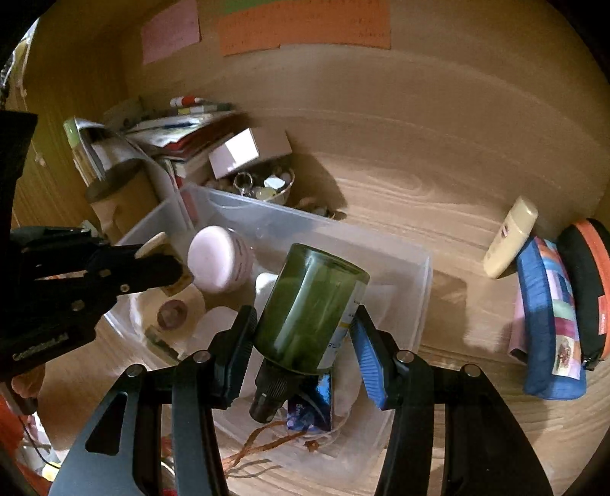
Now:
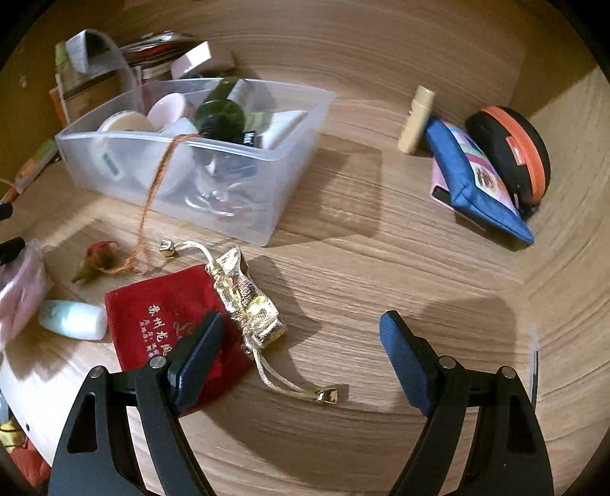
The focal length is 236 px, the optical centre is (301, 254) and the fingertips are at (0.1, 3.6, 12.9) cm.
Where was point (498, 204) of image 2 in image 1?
[565, 380]
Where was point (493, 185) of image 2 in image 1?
[569, 358]
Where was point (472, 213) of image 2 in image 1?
[537, 396]
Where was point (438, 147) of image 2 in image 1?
[528, 295]
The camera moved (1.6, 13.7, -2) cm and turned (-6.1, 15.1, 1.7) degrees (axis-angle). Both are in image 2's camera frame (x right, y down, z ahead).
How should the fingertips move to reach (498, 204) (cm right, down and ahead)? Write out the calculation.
Match in image 1: (565, 380)
Lens distortion: too large to triangulate
Depth by eye ≈ 16.0 cm
Right of the camera ≈ 18.6 cm
Down from the camera ≈ -4.6 cm
Offset = (right, down, depth) - fingertips = (18.6, -4.6, 16.0) - (0.1, 3.6, 12.9) = (18.5, -8.2, 3.1) cm
If I closed now, would that point be between the fingertips? no
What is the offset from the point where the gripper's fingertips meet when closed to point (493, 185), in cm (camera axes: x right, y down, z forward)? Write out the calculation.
Match in image 1: (569, 358)
Lens distortion: too large to triangulate
Depth by eye ≈ 16.5 cm
Right of the camera ≈ 18.8 cm
Down from the camera ≈ -6.7 cm
Offset = (right, down, depth) - fingertips = (18.8, -6.7, 16.5) - (0.1, 3.6, 12.9) = (18.7, -10.3, 3.6) cm
If I closed now, would that point be between the fingertips? no
